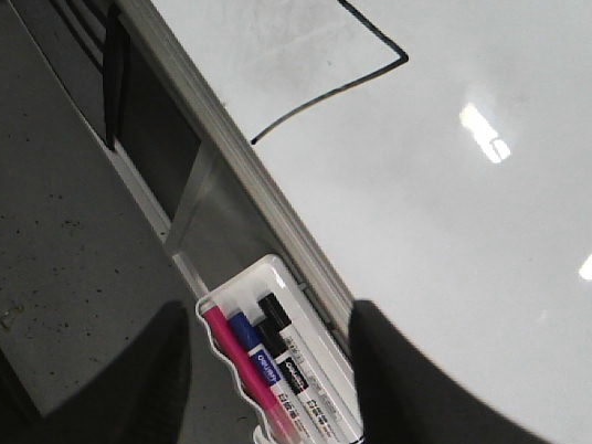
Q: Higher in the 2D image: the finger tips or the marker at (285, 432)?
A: the finger tips
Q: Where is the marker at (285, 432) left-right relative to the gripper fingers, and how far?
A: 9 mm right
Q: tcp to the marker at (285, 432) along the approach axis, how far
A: around 241 mm
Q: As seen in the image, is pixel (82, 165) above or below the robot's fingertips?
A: above
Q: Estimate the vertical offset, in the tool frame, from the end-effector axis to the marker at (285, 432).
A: 262 mm down
